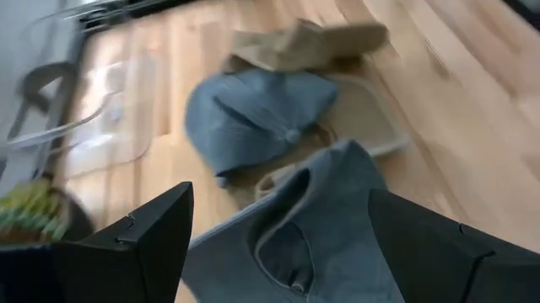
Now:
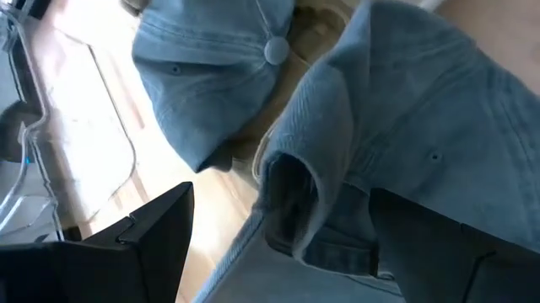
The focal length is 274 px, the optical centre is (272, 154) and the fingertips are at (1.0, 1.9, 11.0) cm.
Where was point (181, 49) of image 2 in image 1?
[244, 107]
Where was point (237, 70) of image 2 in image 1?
[267, 134]
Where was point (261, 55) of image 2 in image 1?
[284, 134]
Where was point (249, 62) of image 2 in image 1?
[275, 134]
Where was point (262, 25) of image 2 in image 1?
[293, 120]
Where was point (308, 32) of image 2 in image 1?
[310, 135]
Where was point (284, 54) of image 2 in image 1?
[296, 140]
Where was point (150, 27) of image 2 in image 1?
[234, 87]
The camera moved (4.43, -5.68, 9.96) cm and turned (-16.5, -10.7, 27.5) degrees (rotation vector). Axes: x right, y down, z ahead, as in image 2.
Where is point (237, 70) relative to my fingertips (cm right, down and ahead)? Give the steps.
Match in image 1: (267, 134)
Lens distortion: small
Without the rotation = (267, 134) rotated by (16.5, 10.7, -27.5) degrees = (289, 45)
Shift in x = 289 - 237 = 52 px
Pixels from centre = 289 - 272 = 17 px
Depth = (focal length × move right - pixels from centre × move ahead) / shift = (274 × 4.43 - 17 × 9.96) / 52 = (1213.82 - 169.32) / 52 = 1044.5 / 52 = 20.1 cm
Right of the camera = (x - centre x) × depth / focal length = (237 - 272) × 20.1 / 274 = -2.6 cm
Down from the camera = (y - centre y) × depth / focal length = (70 - 154) × 20.1 / 274 = -6.2 cm
Offset = (right, down, depth) - fingertips = (-2.6, -6.2, 20.1) - (1.0, 1.9, 11.0) = (-3.6, -8.1, 9.1) cm
Would closing now pinch that exact spot? no
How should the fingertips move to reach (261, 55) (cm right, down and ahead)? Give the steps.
Match in image 1: (284, 134)
Lens distortion: small
Without the rotation = (284, 134) rotated by (16.5, 10.7, -27.5) degrees = (306, 36)
Shift in x = 306 - 261 = 45 px
Pixels from centre = 306 - 272 = 34 px
Depth = (focal length × move right - pixels from centre × move ahead) / shift = (274 × 4.43 - 34 × 9.96) / 45 = (1213.82 - 338.64) / 45 = 875.18 / 45 = 19.4 cm
Right of the camera = (x - centre x) × depth / focal length = (261 - 272) × 19.4 / 274 = -0.8 cm
Down from the camera = (y - centre y) × depth / focal length = (55 - 154) × 19.4 / 274 = -7.0 cm
Offset = (right, down, depth) - fingertips = (-0.8, -7.0, 19.4) - (1.0, 1.9, 11.0) = (-1.8, -8.9, 8.4) cm
Would closing now pinch that exact spot? no
